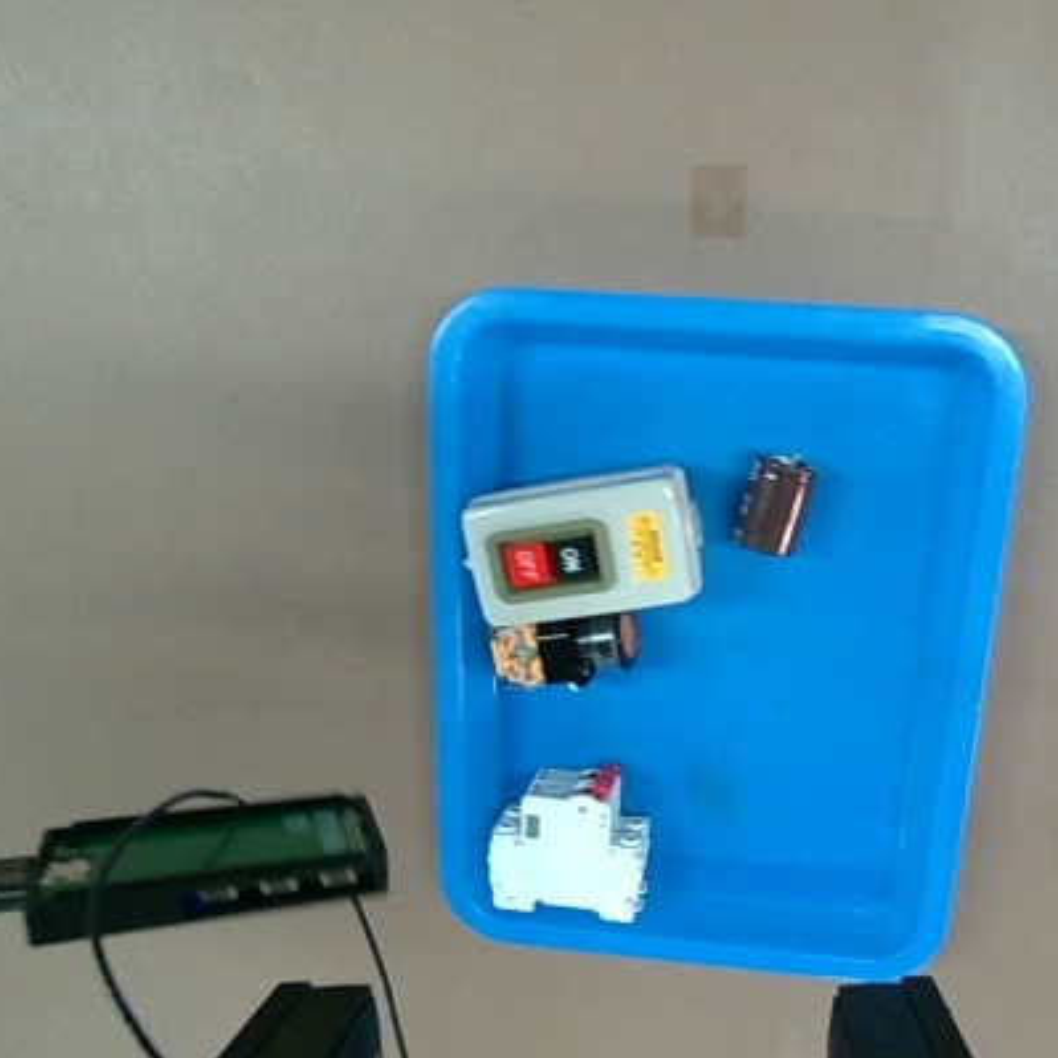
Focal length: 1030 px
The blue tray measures 10.3 inches across.
